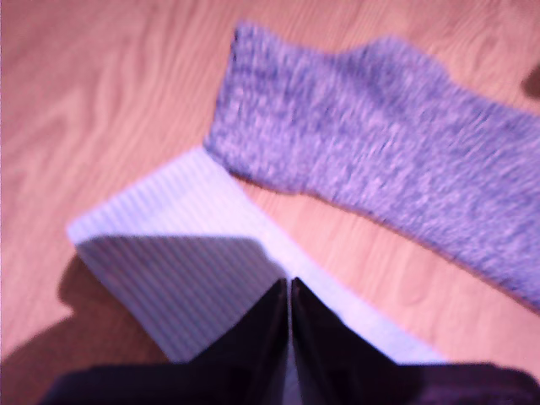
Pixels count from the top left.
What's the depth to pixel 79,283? 15.6 cm
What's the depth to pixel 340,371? 6.4 cm
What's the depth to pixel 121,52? 21.3 cm
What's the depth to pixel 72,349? 14.5 cm
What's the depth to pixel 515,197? 17.0 cm
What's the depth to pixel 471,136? 18.3 cm
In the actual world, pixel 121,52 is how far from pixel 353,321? 18.5 cm
